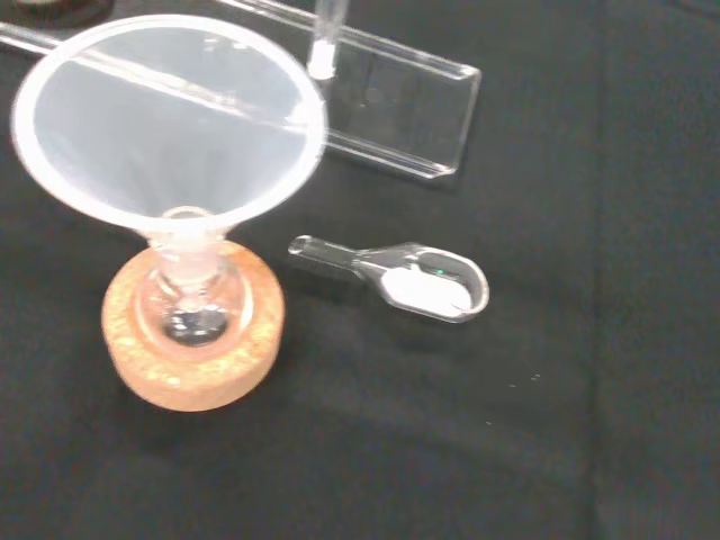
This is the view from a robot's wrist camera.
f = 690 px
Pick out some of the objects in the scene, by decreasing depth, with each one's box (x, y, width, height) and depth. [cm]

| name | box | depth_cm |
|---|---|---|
| clear acrylic stand | [112, 0, 368, 183] | 43.8 |
| white powder | [307, 40, 29, 41] | 43.0 |
| glass weighing scoop | [288, 235, 201, 88] | 36.2 |
| white powder | [381, 268, 90, 50] | 35.9 |

